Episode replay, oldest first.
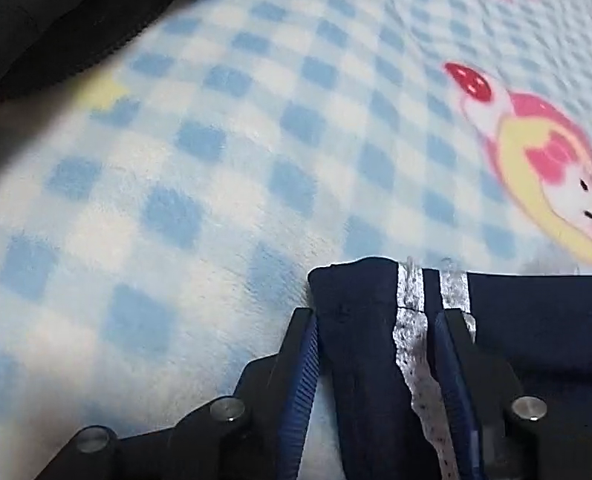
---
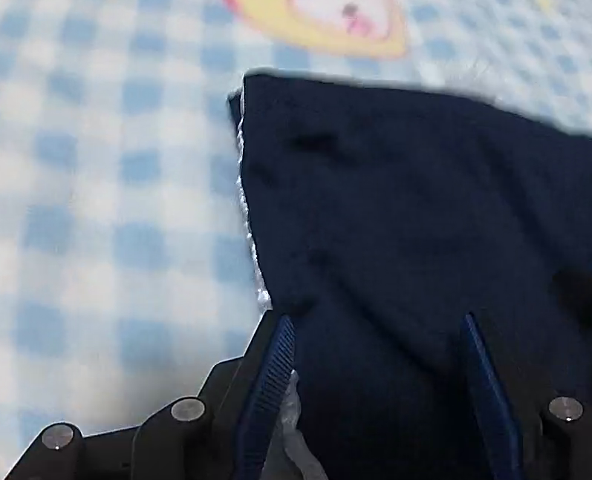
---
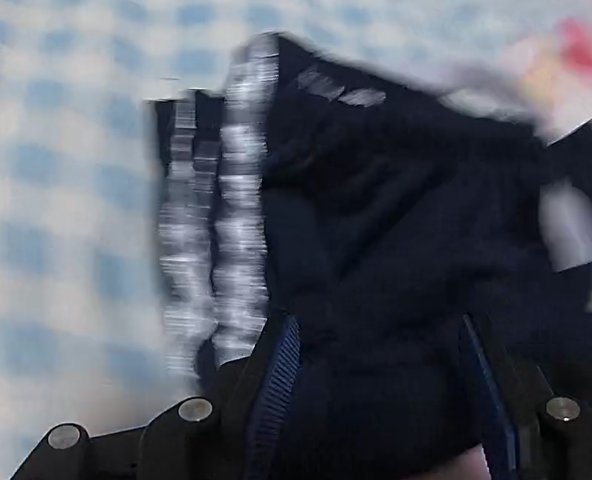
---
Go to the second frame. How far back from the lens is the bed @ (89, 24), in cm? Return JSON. {"answer_cm": 15.4}
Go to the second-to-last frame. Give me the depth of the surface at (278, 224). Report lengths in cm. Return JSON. {"answer_cm": 13.9}
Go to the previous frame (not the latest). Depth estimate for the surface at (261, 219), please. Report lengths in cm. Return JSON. {"answer_cm": 13.9}
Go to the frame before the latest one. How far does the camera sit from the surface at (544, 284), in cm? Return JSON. {"answer_cm": 15.3}
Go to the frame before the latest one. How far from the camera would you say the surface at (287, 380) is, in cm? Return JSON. {"answer_cm": 10.9}
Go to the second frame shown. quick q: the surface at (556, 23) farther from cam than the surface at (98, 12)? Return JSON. {"answer": true}
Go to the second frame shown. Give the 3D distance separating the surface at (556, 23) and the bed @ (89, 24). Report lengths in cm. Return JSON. {"answer_cm": 29.2}
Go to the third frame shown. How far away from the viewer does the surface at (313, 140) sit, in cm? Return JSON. {"answer_cm": 13.7}
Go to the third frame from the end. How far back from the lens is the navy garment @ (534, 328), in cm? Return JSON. {"answer_cm": 12.9}
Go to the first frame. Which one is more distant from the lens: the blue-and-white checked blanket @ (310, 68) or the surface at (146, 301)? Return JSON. {"answer": "blue-and-white checked blanket @ (310, 68)"}
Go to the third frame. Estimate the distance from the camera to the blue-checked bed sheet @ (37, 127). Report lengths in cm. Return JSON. {"answer_cm": 12.8}
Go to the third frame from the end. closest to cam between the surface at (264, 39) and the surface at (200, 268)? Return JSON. {"answer": "surface at (200, 268)"}
